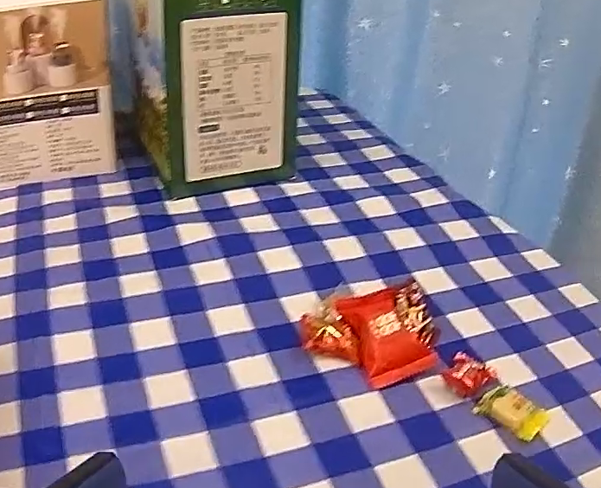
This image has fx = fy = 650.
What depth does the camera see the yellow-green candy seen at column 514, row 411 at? It's roughly 381 millimeters from the lens.
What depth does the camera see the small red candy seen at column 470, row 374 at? It's roughly 399 millimeters from the lens.
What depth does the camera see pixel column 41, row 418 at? It's roughly 367 millimeters from the lens.
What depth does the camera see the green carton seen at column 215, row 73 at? It's roughly 550 millimeters from the lens.
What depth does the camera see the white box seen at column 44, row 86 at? It's roughly 574 millimeters from the lens.
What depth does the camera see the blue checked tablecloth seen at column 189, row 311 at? It's roughly 461 millimeters from the lens.
